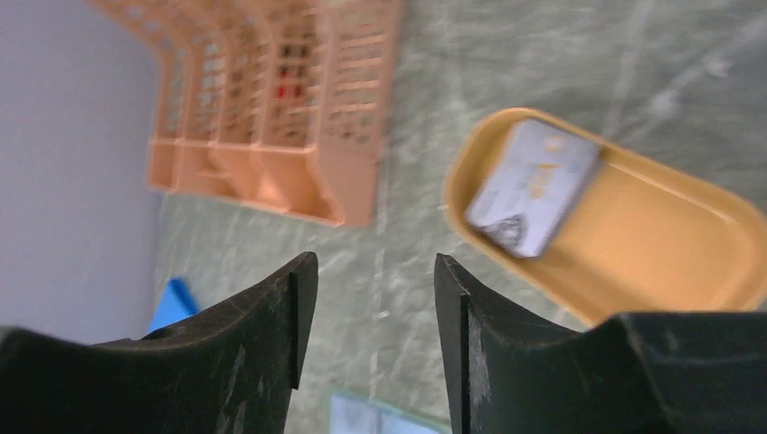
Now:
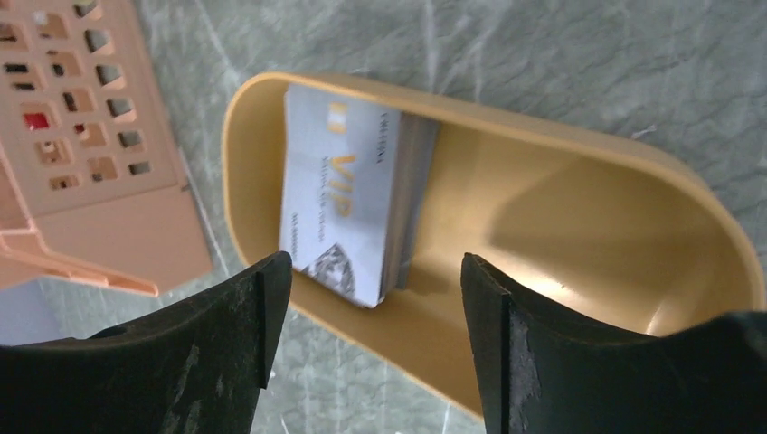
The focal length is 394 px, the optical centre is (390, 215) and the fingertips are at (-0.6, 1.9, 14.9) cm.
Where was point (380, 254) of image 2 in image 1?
[546, 227]
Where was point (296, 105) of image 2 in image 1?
[526, 130]
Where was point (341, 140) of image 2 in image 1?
[548, 155]
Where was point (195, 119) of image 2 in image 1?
[410, 123]
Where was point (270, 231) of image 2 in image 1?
[465, 200]
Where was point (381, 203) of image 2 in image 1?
[562, 196]
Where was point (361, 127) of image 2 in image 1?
[567, 152]
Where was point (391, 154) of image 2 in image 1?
[582, 169]
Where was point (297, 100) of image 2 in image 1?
[528, 128]
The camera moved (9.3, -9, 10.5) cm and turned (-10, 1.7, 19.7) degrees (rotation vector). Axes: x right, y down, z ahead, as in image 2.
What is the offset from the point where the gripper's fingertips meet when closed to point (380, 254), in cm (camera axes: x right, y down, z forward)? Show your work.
Match in image 1: (546, 227)
Lens distortion: small
With the camera's turn undone = (546, 227) rotated by (10, -1.7, -19.7) degrees = (519, 107)
Parallax in y = 107 − 254 = -147 px
Pixels from centre = 107 − 215 = -108 px
Depth = (focal length × move down − pixels from centre × move ahead) ÷ parallax = (394 × (-9) − (-108) × 10.5) ÷ (-147) = (-3546 − (-1134)) ÷ (-147) = -2412 ÷ (-147) = 16.4 cm
Right of the camera = (x − centre x) × depth ÷ focal length = (380 − 390) × 16.4 ÷ 394 = -0.4 cm
Down from the camera = (y − centre y) × depth ÷ focal length = (254 − 215) × 16.4 ÷ 394 = 1.6 cm
Offset = (right, down, depth) − fingertips = (-0.4, 1.6, 16.4) − (-0.6, 1.9, 14.9) = (0.2, -0.3, 1.5) cm
Is that point where the fingertips would close? maybe
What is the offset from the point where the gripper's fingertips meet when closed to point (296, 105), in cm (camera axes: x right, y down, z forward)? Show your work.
Match in image 1: (526, 130)
Lens distortion: small
With the camera's turn undone = (526, 130) rotated by (10, -1.7, -19.7) degrees = (471, 14)
Parallax in x = 471 − 296 = 175 px
Pixels from centre = 471 − 390 = 81 px
Depth = (focal length × move right − pixels from centre × move ahead) ÷ parallax = (394 × 9.3 − 81 × 10.5) ÷ 175 = (3664.2 − 850.5) ÷ 175 = 2813.7 ÷ 175 = 16.1 cm
Right of the camera = (x − centre x) × depth ÷ focal length = (296 − 390) × 16.1 ÷ 394 = -3.8 cm
Down from the camera = (y − centre y) × depth ÷ focal length = (105 − 215) × 16.1 ÷ 394 = -4.5 cm
Offset = (right, down, depth) − fingertips = (-3.8, -4.5, 16.1) − (-0.6, 1.9, 14.9) = (-3.2, -6.4, 1.2) cm
Is that point where the fingertips would close? no
